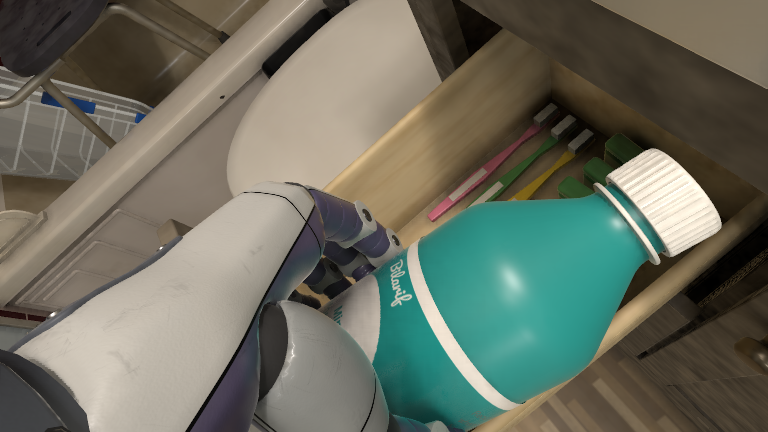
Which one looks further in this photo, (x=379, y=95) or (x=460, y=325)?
(x=379, y=95)

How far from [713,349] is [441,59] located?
0.369 m

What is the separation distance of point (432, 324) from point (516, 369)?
0.031m

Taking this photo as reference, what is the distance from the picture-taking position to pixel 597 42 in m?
0.208

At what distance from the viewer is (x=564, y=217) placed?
150 mm

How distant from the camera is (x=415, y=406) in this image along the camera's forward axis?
15.2 cm

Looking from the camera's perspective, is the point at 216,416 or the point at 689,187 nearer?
the point at 216,416

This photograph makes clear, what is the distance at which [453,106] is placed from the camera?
0.396 m

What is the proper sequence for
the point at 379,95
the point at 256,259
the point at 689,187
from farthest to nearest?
the point at 379,95
the point at 689,187
the point at 256,259

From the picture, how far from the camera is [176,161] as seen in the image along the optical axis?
1.119 metres

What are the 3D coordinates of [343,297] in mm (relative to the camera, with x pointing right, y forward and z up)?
(-17, 184, -35)

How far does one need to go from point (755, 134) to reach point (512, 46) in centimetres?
24.8

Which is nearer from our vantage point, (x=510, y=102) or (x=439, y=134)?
(x=439, y=134)

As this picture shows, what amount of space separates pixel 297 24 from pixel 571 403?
102.2 cm

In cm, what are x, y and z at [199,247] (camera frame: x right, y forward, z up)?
(-4.3, 9.9, -0.7)

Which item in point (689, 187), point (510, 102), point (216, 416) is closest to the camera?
point (216, 416)

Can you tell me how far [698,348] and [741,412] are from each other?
13.6 centimetres

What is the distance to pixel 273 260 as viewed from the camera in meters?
0.106

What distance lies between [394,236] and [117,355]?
0.145 metres

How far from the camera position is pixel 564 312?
5.43 inches

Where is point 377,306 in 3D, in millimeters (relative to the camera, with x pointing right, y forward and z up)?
(-2, 163, -34)

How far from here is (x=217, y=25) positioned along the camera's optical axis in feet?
5.268

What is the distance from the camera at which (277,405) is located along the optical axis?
0.092 m
